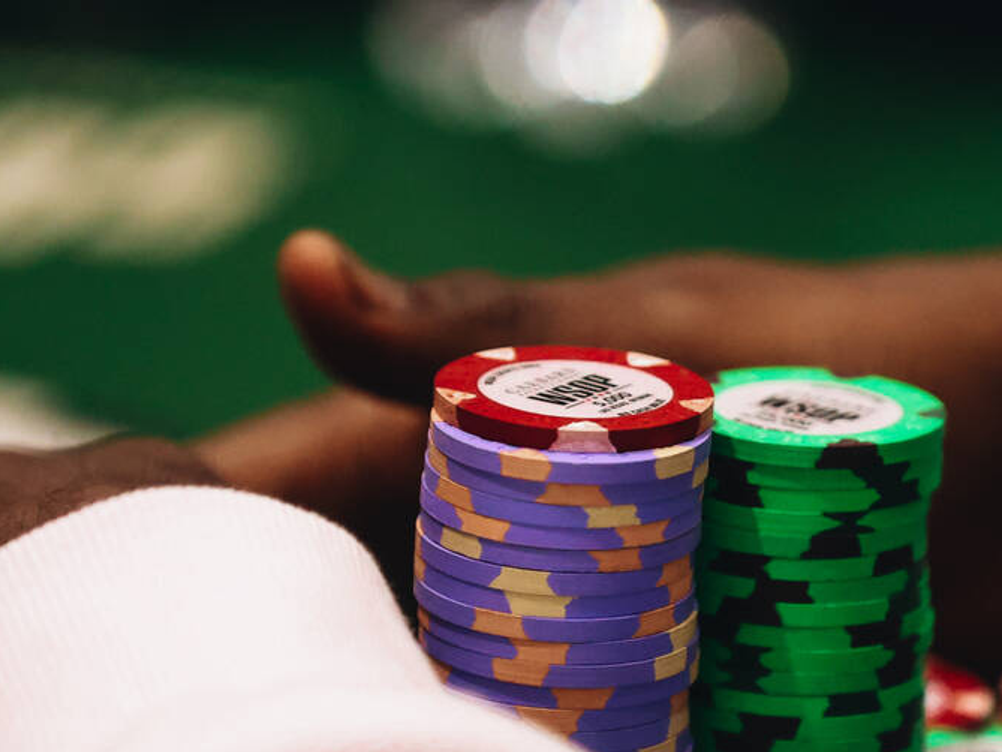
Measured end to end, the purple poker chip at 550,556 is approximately 4 centimeters.
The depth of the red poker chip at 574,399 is 40 centimeters.
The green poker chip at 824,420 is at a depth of 42 centimeters.
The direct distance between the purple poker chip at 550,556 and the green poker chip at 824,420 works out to 6 centimeters.
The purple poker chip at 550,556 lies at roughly 39 centimeters from the camera.
